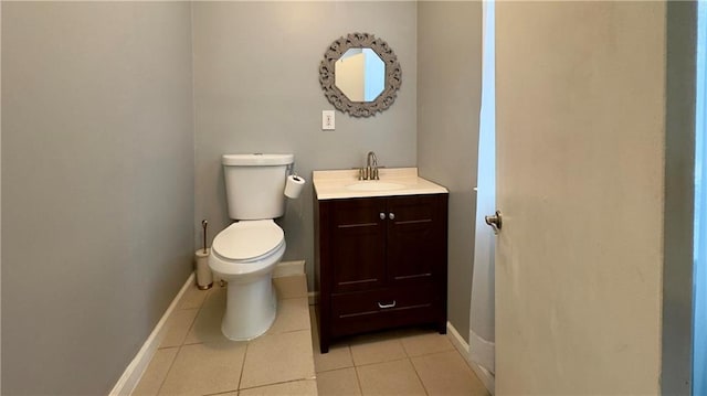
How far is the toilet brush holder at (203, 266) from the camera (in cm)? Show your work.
Edge pixels: (203, 248), (204, 289)
Actual span across the view: about 25.8 cm
Span in pixels = sqrt((204 - 203)^2 + (289 - 248)^2) = 41 px
Focal length: about 340 px
Distance from the camera = focal length * actual span / span in pixels = 340 * 25.8 / 41 = 214.0 cm
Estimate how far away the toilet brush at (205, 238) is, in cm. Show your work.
Edge pixels: (204, 219), (204, 253)
Actual span across the view: about 22.1 cm
Span in pixels = 253 - 219 = 34 px
Distance from the camera = focal length * actual span / span in pixels = 340 * 22.1 / 34 = 221.0 cm
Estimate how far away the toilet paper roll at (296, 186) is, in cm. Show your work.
Edge pixels: (297, 175), (290, 198)
Actual span across the view: about 14.2 cm
Span in pixels = sqrt((297 - 290)^2 + (198 - 175)^2) = 24 px
Distance from the camera = focal length * actual span / span in pixels = 340 * 14.2 / 24 = 201.2 cm
